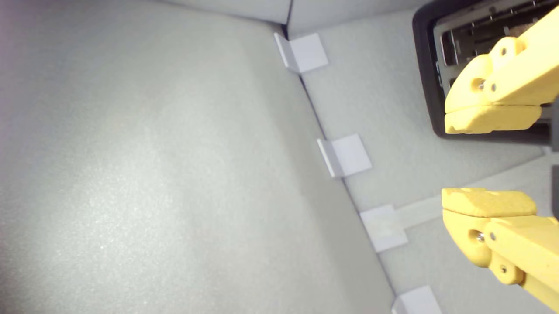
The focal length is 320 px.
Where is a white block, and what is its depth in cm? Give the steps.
Pixel: (381, 220)
Edge pixels: (376, 208), (392, 247)
Apparent size = sqrt((392 - 376)^2 + (247 - 208)^2) = 42 px
Physical size: about 7.0 cm
Depth = focal length * physical size / apparent size = 320 * 7.0 / 42 = 53.3 cm
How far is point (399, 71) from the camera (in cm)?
64.5
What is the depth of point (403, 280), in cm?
54.5
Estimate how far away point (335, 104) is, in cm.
62.7
